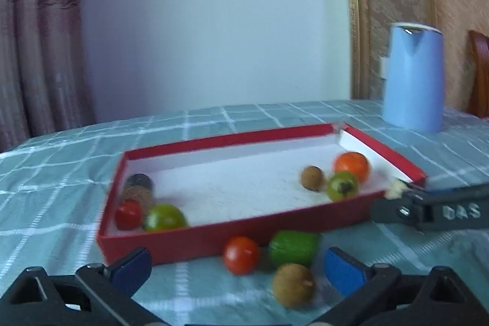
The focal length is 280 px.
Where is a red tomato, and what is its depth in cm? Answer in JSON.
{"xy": [241, 251], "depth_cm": 18.9}
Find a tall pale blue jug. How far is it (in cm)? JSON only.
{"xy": [414, 88], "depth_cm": 47.4}
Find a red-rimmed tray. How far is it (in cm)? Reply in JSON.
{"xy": [232, 183], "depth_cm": 31.7}
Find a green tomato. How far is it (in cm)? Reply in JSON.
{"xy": [343, 185], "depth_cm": 25.0}
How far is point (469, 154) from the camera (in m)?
0.370
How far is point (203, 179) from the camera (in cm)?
33.0
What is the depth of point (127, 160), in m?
0.344
